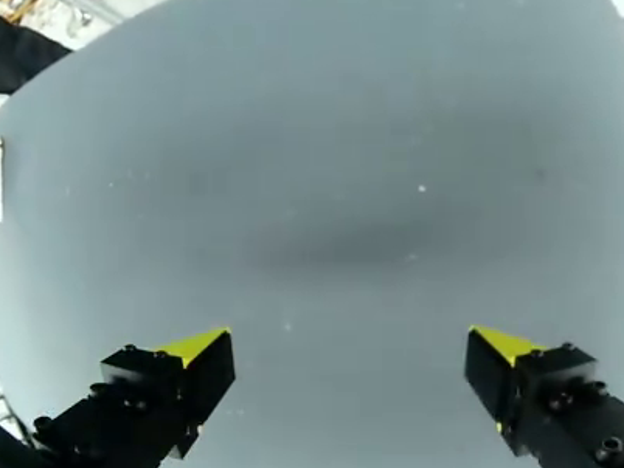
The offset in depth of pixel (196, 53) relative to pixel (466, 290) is 4.8 centimeters.
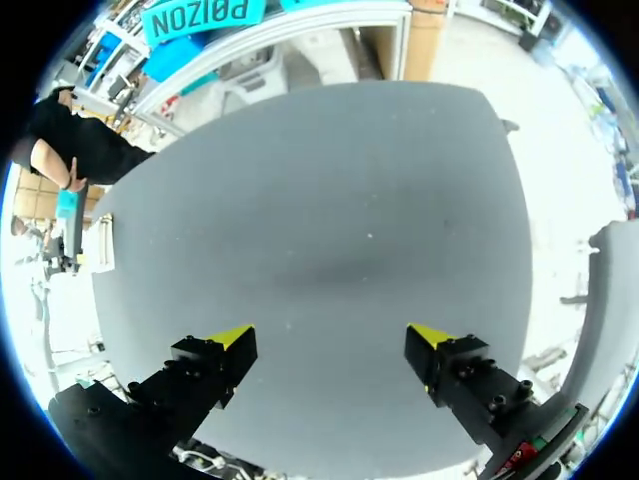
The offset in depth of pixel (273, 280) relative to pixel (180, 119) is -92.1 centimeters.
